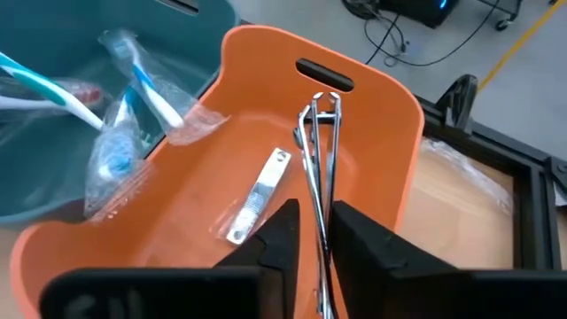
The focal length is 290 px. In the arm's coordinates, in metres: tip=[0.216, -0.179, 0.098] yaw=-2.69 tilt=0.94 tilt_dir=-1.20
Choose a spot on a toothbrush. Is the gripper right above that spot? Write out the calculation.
Toothbrush: at (32, 80)
Where the gripper would land: (283, 269)
Gap right in the picture: about -0.173 m
Gap up in the picture: about 0.100 m
Picture right, in the arm's axes = (cos(yaw), sin(yaw)) = (cos(-2.69), sin(-2.69)) = (-0.900, -0.436)
Picture up, in the arm's axes = (-sin(yaw), cos(yaw)) = (0.436, -0.900)
Move = gap right * picture right + gap up * picture up = -0.173 * (-0.900, -0.436) + 0.100 * (0.436, -0.900) = (0.199, -0.015) m
Target = tip + move = (0.216, -0.179) + (0.199, -0.015) = (0.415, -0.194) m
Distance to move = sqrt(0.199^2 + (-0.015)^2) = 0.200 m
Lined up (within 0.02 m)? 0.200 >= 0.02, so no
